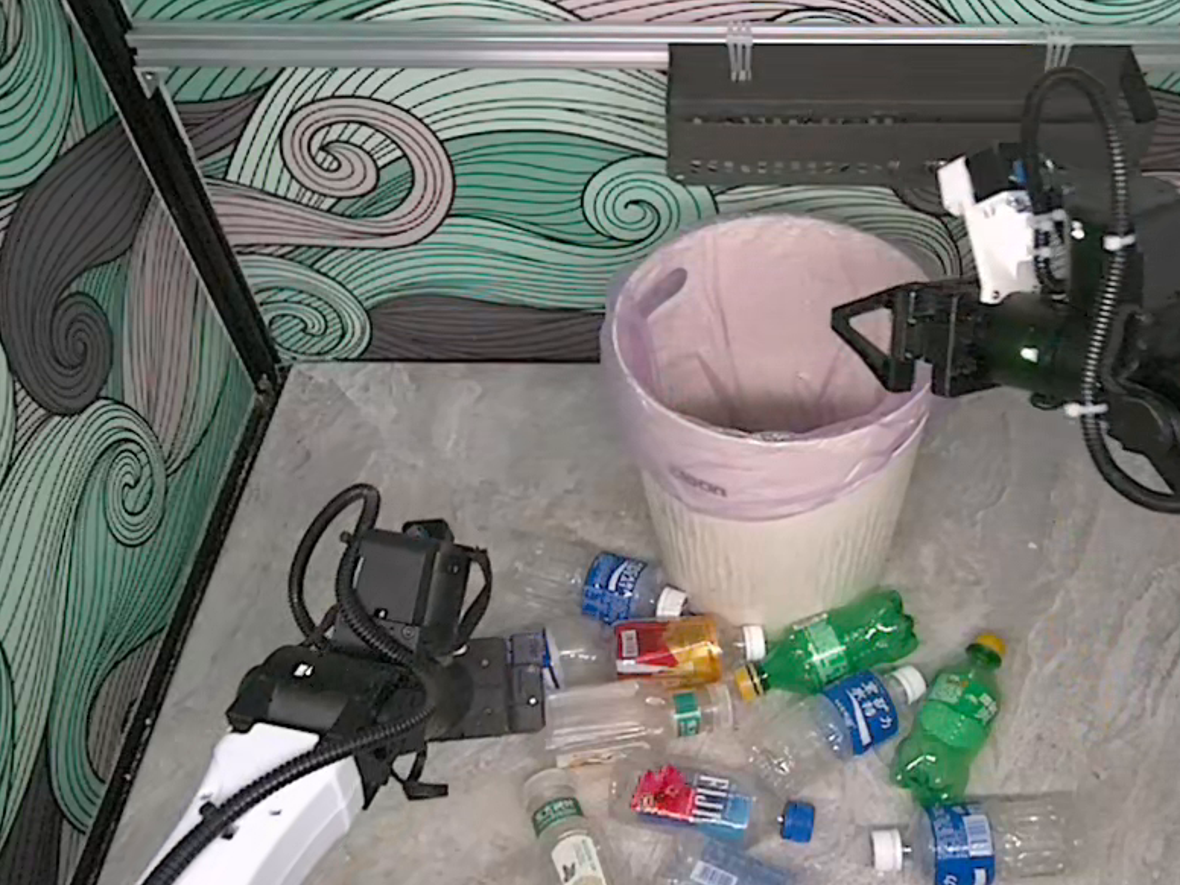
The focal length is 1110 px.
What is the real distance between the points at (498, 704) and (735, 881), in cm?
23.2
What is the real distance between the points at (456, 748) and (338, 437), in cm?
40.3
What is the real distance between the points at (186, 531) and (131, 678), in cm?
16.2
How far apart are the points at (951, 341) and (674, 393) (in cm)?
41.1
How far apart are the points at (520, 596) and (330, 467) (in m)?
0.288
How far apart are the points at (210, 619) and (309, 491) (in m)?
0.162
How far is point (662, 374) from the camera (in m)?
0.975
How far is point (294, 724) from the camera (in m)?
0.537
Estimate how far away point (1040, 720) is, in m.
0.962
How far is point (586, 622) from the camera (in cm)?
98.3
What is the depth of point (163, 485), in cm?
107.7
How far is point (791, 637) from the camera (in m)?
0.966
